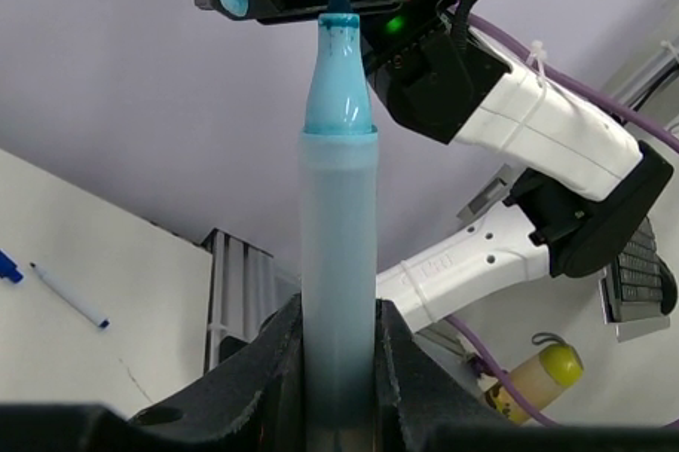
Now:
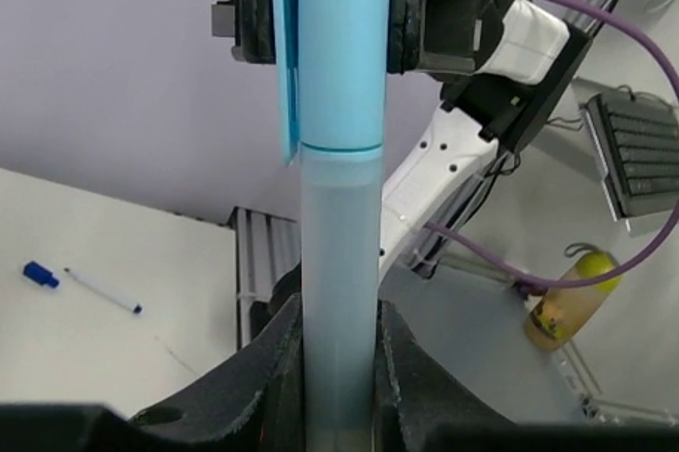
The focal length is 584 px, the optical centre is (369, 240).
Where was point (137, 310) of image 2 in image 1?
[103, 324]
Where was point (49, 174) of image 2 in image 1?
[23, 153]
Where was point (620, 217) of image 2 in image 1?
[610, 321]
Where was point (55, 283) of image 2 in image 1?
[18, 278]
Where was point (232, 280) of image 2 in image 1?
[204, 307]
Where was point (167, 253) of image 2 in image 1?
[140, 266]
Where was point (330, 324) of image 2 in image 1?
moved
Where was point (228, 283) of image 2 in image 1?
[199, 310]
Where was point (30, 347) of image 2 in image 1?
out of view
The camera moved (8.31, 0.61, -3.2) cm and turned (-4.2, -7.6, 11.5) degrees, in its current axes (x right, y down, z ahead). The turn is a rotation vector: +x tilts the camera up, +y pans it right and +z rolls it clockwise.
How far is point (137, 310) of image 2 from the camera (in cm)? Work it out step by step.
In image 1: (103, 324)
Lens distortion: small
With the camera's turn undone = (103, 324) rotated by (4.2, 7.6, -11.5) degrees = (210, 319)
Disparity in x = 210 − 137 = 73 px
Pixels from centre = 210 − 369 = -159 px
Depth = (focal length × move right − pixels from centre × move ahead) ÷ disparity = (584 × 8.31 − (-159) × (-3.2)) ÷ 73 = (4853.04 − 508.8) ÷ 73 = 4344.24 ÷ 73 = 59.5 cm
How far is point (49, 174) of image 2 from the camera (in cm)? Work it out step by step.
In image 1: (23, 153)
Lens distortion: small
With the camera's turn undone = (23, 153) rotated by (4.2, 7.6, -11.5) degrees = (104, 176)
Disparity in x = 104 − 49 = 55 px
Pixels from centre = 104 − 369 = -265 px
Depth = (focal length × move right − pixels from centre × move ahead) ÷ disparity = (584 × 8.31 − (-265) × (-3.2)) ÷ 55 = (4853.04 − 848) ÷ 55 = 4005.04 ÷ 55 = 72.8 cm
